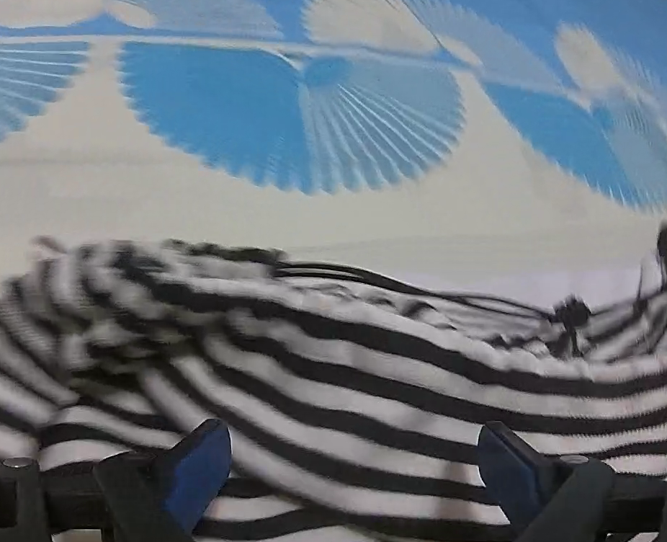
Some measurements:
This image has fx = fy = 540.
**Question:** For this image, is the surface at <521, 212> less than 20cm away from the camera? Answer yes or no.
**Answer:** No.

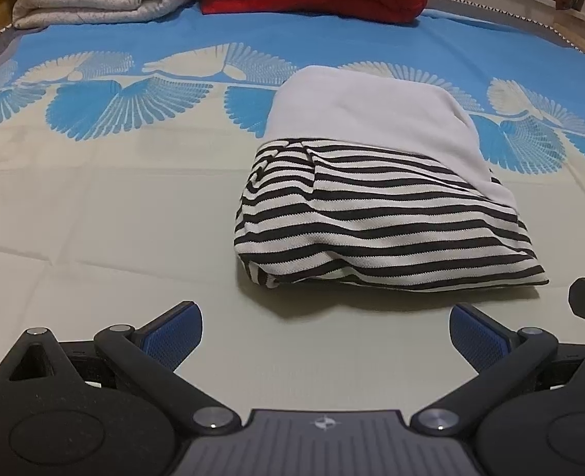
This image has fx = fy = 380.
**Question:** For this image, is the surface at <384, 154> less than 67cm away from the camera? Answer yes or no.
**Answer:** Yes.

